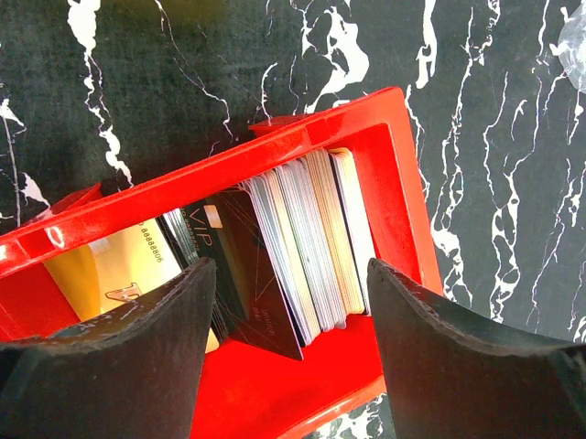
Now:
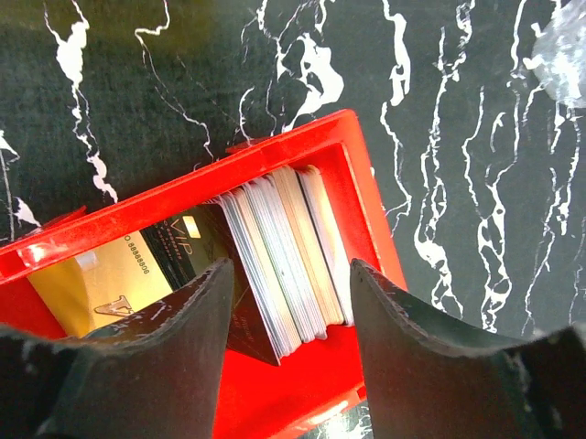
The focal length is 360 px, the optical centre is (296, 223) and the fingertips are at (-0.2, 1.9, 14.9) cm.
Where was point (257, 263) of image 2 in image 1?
[284, 253]
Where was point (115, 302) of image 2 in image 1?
[127, 288]
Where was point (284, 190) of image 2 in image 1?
[316, 175]
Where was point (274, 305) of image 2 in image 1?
[297, 295]
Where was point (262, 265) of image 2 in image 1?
[288, 254]
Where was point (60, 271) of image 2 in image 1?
[72, 257]
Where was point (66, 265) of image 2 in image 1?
[78, 251]
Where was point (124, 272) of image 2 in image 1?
[136, 259]
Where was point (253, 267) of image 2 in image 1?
[279, 256]
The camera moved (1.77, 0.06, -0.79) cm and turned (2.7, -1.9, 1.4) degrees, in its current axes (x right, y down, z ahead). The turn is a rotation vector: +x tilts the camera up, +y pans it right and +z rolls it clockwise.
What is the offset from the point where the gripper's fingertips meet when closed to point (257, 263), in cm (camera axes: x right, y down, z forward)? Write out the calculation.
Same point in image 1: (284, 253)
Lens distortion: small
Without the rotation = (284, 253) rotated by (-2.7, 1.9, -1.4) degrees = (297, 270)
Shift in x = 297 - 257 = 40 px
Pixels from centre = 297 - 296 = 1 px
Depth = (focal length * move right - pixels from centre * move ahead) / shift = (360 * 1.77 - 1 * (-0.79)) / 40 = (637.2 - (-0.79)) / 40 = 637.99 / 40 = 15.9 cm
Right of the camera = (x - centre x) * depth / focal length = (257 - 296) * 15.9 / 360 = -1.7 cm
Down from the camera = (y - centre y) * depth / focal length = (263 - 223) * 15.9 / 360 = 1.8 cm
From the fingertips = (right, down, depth) - fingertips = (-1.7, 1.8, 15.9) - (-0.2, 1.9, 14.9) = (-1.5, -0.1, 1.0) cm
Between the fingers? maybe
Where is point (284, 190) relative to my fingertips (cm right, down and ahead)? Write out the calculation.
Same point in image 1: (316, 175)
Lens distortion: small
Without the rotation = (316, 175) rotated by (-2.7, 1.9, -1.4) degrees = (327, 191)
Shift in x = 327 - 284 = 43 px
Pixels from centre = 327 - 296 = 31 px
Depth = (focal length * move right - pixels from centre * move ahead) / shift = (360 * 1.77 - 31 * (-0.79)) / 43 = (637.2 - (-24.49)) / 43 = 661.69 / 43 = 15.4 cm
Right of the camera = (x - centre x) * depth / focal length = (284 - 296) * 15.4 / 360 = -0.5 cm
Down from the camera = (y - centre y) * depth / focal length = (190 - 223) * 15.4 / 360 = -1.4 cm
From the fingertips = (right, down, depth) - fingertips = (-0.5, -1.4, 15.4) - (-0.2, 1.9, 14.9) = (-0.3, -3.3, 0.5) cm
Between the fingers? no
